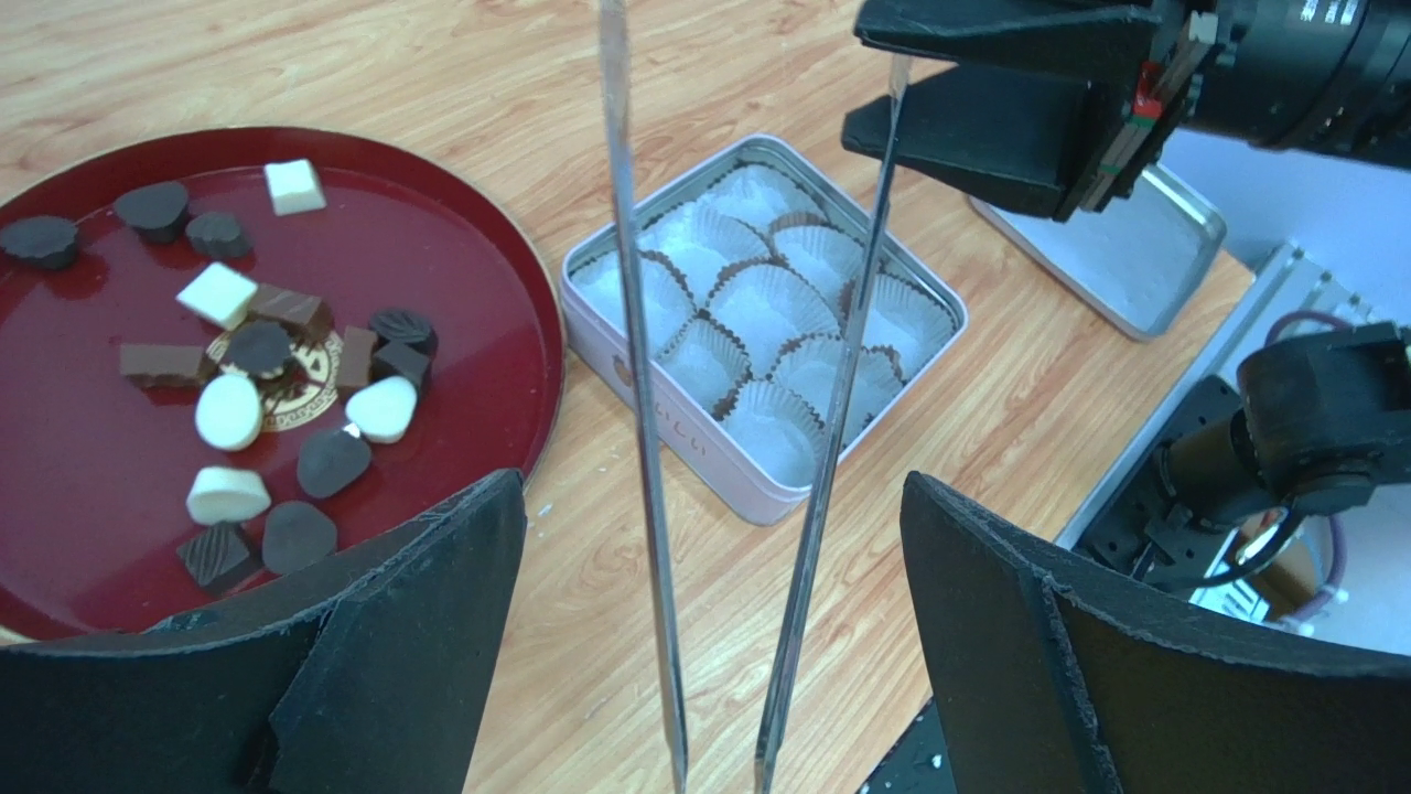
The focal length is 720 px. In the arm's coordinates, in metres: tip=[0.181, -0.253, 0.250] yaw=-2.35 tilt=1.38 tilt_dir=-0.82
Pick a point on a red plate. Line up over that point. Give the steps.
Red plate: pixel (413, 246)
Where the gripper would land: (603, 668)
Gap right in the image ≈ -0.134 m
Gap up in the image ≈ 0.231 m
Image right, in the arm's axes = (cos(yaw), sin(yaw)) = (cos(-2.35), sin(-2.35)) = (-0.703, -0.711)
Image up, in the arm's axes = (-sin(yaw), cos(yaw)) = (0.711, -0.703)
Move = gap right × image right + gap up × image up = -0.134 × (-0.703, -0.711) + 0.231 × (0.711, -0.703) = (0.258, -0.067) m
Goal = tip + move = (0.181, -0.253) + (0.258, -0.067) = (0.439, -0.320) m
Distance to move = √(0.258² + (-0.067)²) = 0.267 m
Lined up already (within 0.02 m)? 0.267 ≥ 0.02, so no
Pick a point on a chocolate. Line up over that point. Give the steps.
Chocolate: pixel (154, 207)
Where the gripper would land: (603, 668)
Gap right in the image ≈ -0.262 m
Gap up in the image ≈ 0.217 m
Image right, in the arm's axes = (cos(yaw), sin(yaw)) = (cos(-2.35), sin(-2.35)) = (-0.703, -0.711)
Image up, in the arm's axes = (-sin(yaw), cos(yaw)) = (0.711, -0.703)
Move = gap right × image right + gap up × image up = -0.262 × (-0.703, -0.711) + 0.217 × (0.711, -0.703) = (0.338, 0.034) m
Goal = tip + move = (0.181, -0.253) + (0.338, 0.034) = (0.519, -0.219) m
Distance to move = √(0.338² + 0.034²) = 0.340 m
Lined up already (within 0.02 m)? 0.340 ≥ 0.02, so no
